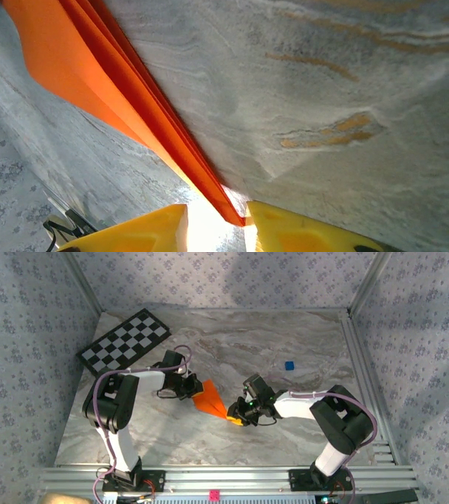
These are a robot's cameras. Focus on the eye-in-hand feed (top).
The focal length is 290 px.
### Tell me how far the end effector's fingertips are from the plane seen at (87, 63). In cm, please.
~7.7 centimeters

